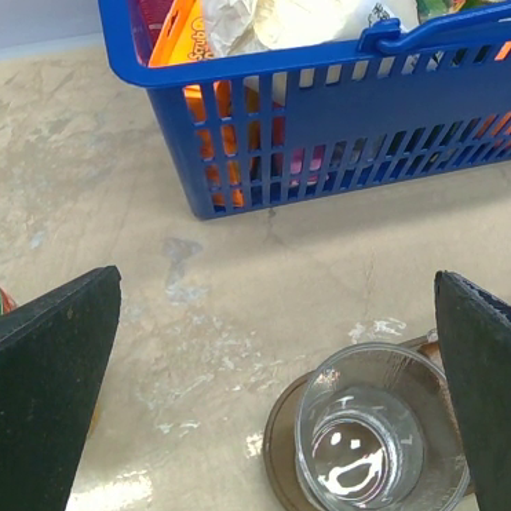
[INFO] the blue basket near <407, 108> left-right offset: Right 3.1 inches.
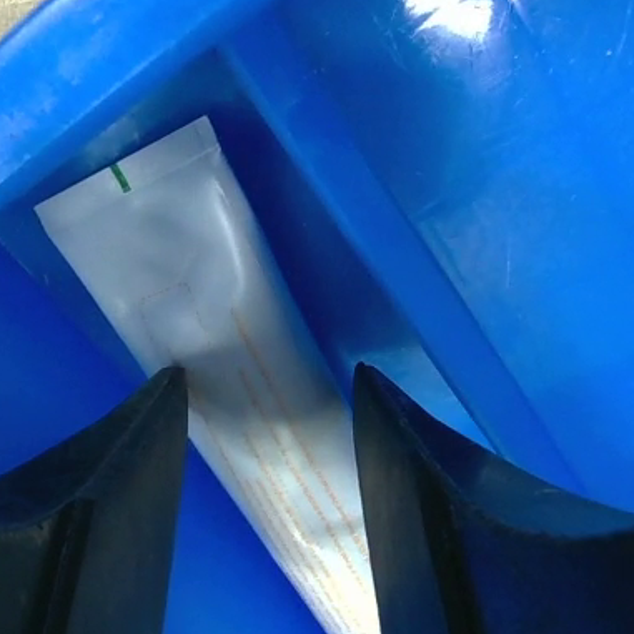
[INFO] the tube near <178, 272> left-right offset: Left 0.7 inches.
